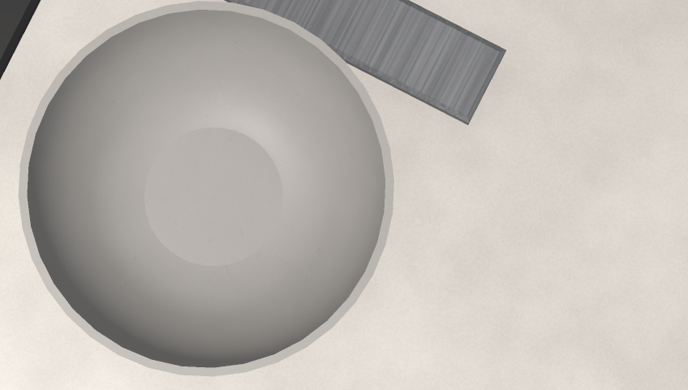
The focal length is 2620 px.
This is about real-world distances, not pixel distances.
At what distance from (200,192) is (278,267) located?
0.130ft

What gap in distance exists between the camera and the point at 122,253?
0.951m

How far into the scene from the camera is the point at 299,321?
92.8 centimetres

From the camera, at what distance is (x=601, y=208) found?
0.960 meters

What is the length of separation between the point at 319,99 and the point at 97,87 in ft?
0.260

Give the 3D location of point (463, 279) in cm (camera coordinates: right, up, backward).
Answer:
(4.4, -3.1, -95.9)

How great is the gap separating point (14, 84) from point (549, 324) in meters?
0.215

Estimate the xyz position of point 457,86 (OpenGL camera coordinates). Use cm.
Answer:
(4.1, 3.9, -95.1)

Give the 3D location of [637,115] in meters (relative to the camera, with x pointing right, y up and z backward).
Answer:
(0.108, 0.029, -0.963)

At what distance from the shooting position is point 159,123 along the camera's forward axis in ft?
3.141

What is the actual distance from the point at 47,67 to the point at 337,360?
5.96 inches

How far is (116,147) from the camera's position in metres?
0.953

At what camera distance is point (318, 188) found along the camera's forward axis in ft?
3.126

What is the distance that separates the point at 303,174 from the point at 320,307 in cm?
5.6

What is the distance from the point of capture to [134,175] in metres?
0.957

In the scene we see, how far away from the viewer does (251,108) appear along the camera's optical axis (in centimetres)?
95.7

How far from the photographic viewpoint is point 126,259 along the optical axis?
37.43 inches

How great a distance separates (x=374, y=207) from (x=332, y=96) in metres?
0.044
